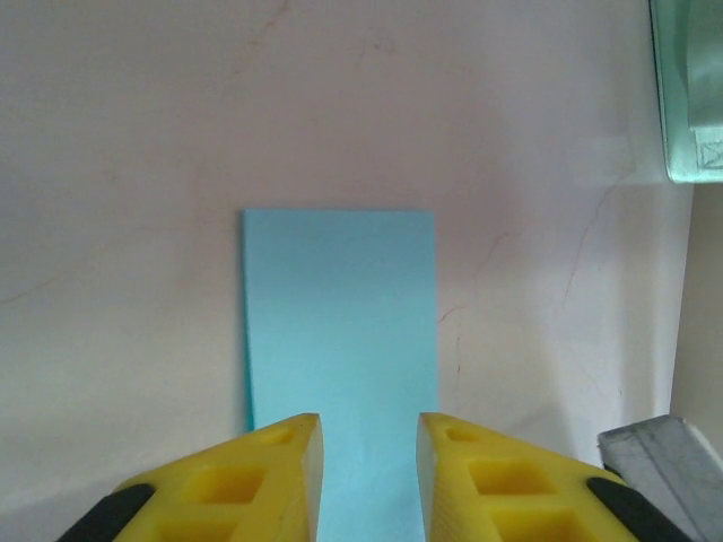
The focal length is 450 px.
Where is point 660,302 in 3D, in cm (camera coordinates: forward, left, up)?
(47.9, -32.5, -3.5)

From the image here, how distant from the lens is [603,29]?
12.51 inches

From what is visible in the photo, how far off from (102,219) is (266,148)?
0.057 m

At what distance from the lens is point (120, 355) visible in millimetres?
131

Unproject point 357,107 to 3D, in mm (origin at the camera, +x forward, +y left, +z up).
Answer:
(179, 2, 65)

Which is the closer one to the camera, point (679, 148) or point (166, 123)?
point (166, 123)

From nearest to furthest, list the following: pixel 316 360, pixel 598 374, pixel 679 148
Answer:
pixel 316 360 → pixel 598 374 → pixel 679 148

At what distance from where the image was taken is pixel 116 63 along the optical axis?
4.80 inches

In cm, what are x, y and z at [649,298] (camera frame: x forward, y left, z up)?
(45.1, -29.4, -2.9)

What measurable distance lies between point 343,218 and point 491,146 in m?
0.110

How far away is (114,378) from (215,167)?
0.234 feet

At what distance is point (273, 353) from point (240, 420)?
0.026m

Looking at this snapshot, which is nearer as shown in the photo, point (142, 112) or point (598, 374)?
point (142, 112)

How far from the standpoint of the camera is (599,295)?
14.34 inches

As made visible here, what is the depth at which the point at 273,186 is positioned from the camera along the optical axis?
0.518 ft

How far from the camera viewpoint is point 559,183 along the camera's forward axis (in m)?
0.299

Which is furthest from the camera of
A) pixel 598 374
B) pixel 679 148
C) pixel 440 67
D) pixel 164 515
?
pixel 679 148

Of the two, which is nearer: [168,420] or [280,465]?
[280,465]

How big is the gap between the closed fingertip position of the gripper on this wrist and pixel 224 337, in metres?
0.077

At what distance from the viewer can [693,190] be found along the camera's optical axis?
0.518 m

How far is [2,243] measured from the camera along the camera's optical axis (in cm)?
11.0

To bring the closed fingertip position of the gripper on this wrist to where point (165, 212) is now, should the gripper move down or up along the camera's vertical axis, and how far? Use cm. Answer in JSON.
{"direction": "up", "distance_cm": 5.2}

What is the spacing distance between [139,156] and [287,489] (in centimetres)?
10.7

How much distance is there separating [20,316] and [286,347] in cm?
8.3

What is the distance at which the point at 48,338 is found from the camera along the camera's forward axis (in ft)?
0.388

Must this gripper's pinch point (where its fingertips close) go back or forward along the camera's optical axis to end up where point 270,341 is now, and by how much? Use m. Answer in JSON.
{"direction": "forward", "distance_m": 0.070}

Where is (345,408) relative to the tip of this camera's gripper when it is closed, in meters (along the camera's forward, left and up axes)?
(0.098, 0.009, -0.025)
